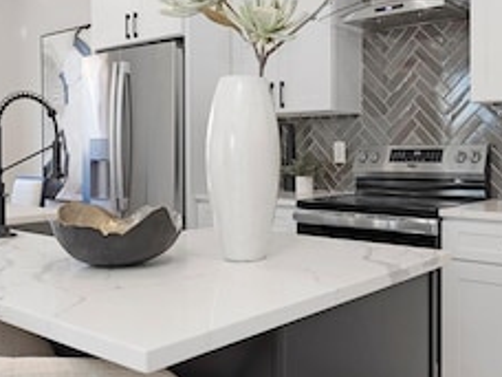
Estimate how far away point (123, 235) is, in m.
1.391
